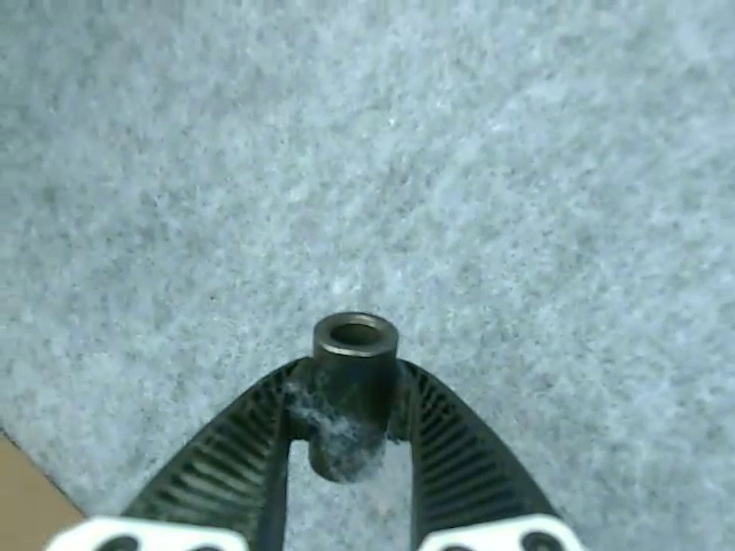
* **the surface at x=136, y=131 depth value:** 164 millimeters.
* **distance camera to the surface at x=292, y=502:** 159 millimeters.
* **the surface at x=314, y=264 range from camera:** 151 millimeters.
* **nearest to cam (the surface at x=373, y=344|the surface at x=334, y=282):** The surface at x=373, y=344.
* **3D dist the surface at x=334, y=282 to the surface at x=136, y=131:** 81 millimeters.
